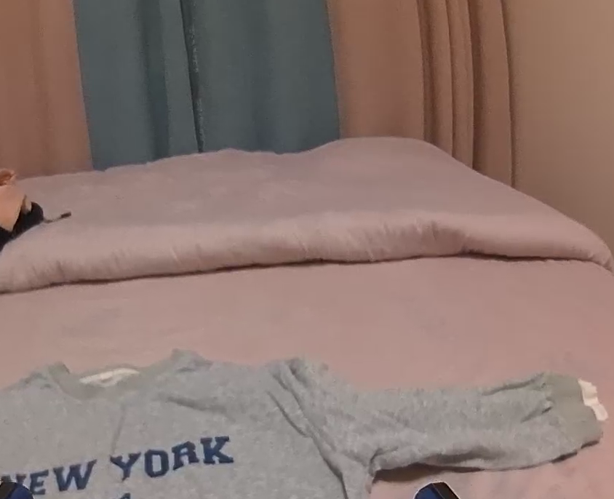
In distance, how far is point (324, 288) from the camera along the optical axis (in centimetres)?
65.5

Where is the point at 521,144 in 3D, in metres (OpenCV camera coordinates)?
(0.813, -0.435, 1.554)

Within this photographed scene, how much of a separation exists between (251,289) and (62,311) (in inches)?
11.49

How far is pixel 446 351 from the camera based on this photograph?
494mm

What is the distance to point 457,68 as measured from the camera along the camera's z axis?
146.2 centimetres

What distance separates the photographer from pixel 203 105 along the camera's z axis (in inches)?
54.54

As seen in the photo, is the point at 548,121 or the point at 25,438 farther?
the point at 548,121

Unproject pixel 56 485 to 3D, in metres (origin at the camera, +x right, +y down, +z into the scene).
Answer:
(-0.204, 0.187, 0.290)

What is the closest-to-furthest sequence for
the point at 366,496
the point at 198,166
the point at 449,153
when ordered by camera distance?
the point at 366,496 < the point at 198,166 < the point at 449,153

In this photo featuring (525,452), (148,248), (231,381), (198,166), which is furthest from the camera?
(198,166)

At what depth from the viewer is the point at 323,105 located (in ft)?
4.818

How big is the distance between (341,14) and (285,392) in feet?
4.432

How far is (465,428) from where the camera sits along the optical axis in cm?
34.6

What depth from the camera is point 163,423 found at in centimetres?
37.1

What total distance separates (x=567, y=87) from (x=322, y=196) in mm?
1009

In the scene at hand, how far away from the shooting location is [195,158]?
1316 mm

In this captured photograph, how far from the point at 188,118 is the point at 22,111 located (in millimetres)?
586

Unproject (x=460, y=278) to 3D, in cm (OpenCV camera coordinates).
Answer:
(24.4, 3.6, 69.0)

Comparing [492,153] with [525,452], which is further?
[492,153]

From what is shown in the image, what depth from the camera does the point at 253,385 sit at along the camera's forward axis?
15.86 inches

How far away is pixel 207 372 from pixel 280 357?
0.288 ft

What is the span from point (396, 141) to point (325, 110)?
0.832 feet

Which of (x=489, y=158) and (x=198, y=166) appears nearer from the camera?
(x=198, y=166)
